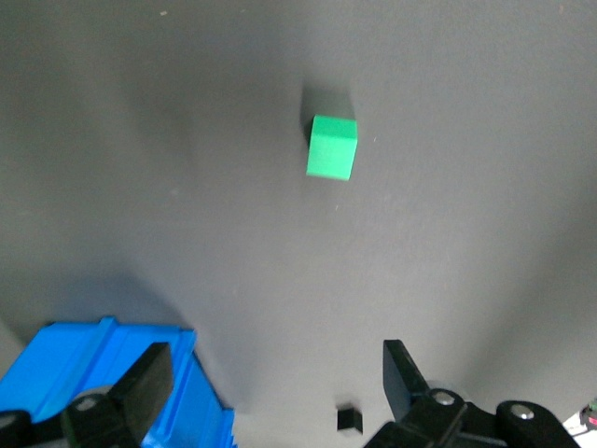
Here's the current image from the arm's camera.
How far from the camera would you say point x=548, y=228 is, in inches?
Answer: Close to 14 in.
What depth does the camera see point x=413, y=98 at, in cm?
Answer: Depth: 28 cm.
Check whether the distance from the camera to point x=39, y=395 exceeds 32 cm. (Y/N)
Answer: Y
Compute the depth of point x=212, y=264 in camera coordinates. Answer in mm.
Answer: I'd estimate 425 mm.
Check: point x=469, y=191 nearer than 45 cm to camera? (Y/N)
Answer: Y
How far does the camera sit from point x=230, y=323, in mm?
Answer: Estimated at 504 mm.
